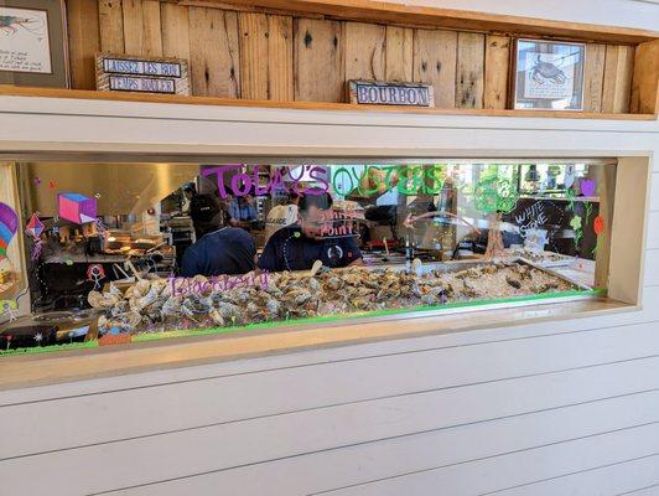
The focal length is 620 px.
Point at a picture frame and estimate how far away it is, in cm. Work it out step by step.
Position in the image: (548, 75)
Edges: (513, 68), (584, 82)
Size in pixels = sqrt((584 - 513)^2 + (82 - 68)^2) = 72 px
Physical size ≈ 31.3 cm
Depth = focal length * physical size / size in pixels = 620 * 31.3 / 72 = 269.5 cm
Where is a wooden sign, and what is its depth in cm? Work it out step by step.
Position in the image: (141, 75)
Edges: (97, 71), (188, 78)
Size in pixels = sqrt((188 - 97)^2 + (78 - 71)^2) = 91 px
Physical size ≈ 32.1 cm
Depth = focal length * physical size / size in pixels = 620 * 32.1 / 91 = 218.7 cm
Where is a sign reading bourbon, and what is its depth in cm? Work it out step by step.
Position in the image: (390, 93)
Edges: (348, 91), (434, 96)
Size in pixels = sqrt((434 - 348)^2 + (96 - 91)^2) = 86 px
Physical size ≈ 34.1 cm
Depth = focal length * physical size / size in pixels = 620 * 34.1 / 86 = 245.8 cm
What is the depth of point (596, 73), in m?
2.812
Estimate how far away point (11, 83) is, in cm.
203.9
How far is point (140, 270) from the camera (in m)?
2.335
